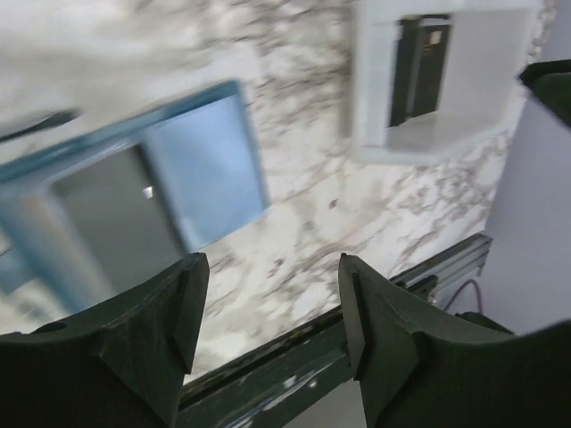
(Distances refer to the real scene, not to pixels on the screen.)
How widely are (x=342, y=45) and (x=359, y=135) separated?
0.240ft

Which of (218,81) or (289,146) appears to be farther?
(289,146)

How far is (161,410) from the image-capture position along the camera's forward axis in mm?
99

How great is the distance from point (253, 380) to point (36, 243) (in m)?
0.264

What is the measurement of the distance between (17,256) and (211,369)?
19.5cm

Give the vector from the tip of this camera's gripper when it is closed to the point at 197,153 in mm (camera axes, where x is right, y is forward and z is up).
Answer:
(-52, 78, 61)

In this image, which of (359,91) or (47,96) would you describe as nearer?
(47,96)

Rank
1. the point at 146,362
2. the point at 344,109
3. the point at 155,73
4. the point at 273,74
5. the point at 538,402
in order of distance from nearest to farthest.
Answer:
the point at 538,402 < the point at 146,362 < the point at 155,73 < the point at 273,74 < the point at 344,109

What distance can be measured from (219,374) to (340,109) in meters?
0.269

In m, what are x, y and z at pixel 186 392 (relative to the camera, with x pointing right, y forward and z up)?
(-0.092, 0.312, -0.157)

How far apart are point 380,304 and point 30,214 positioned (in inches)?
6.94

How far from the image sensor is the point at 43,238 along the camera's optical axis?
18.1cm

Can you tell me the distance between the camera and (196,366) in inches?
12.03

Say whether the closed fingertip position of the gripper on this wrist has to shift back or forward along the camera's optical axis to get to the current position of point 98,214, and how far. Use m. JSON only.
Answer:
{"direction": "forward", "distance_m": 0.041}

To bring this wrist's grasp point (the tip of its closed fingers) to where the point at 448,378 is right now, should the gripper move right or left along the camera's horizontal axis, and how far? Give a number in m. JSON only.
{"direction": "right", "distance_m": 0.032}

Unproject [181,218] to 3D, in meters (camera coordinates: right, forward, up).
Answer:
(-0.071, 0.231, 0.000)

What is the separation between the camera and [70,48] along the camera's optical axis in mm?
169

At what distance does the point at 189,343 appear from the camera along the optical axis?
126 millimetres

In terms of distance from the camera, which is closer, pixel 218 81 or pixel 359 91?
pixel 218 81

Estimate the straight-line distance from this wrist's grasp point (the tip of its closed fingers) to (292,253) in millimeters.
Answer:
185

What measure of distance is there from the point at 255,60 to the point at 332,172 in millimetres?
129

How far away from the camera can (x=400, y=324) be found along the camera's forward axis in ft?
0.255

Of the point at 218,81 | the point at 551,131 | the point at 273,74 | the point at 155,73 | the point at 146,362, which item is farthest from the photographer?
the point at 551,131

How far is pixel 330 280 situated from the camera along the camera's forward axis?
394 mm

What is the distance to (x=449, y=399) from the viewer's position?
58 millimetres

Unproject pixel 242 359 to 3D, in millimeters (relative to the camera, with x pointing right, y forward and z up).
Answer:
(-46, 344, -140)

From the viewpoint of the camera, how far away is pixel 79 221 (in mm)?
184
